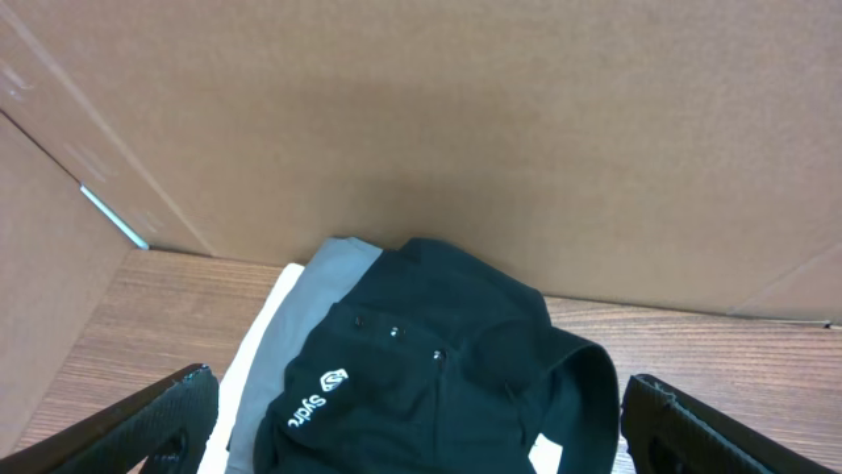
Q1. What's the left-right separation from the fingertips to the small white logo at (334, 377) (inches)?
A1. left: 2.7

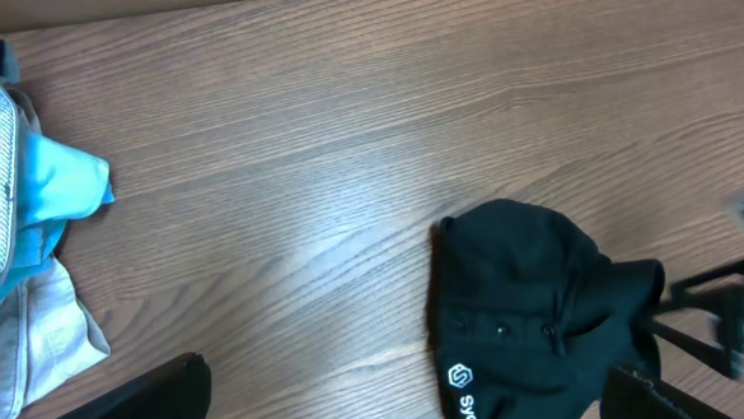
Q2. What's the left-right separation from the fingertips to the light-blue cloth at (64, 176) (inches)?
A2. left: 10.1

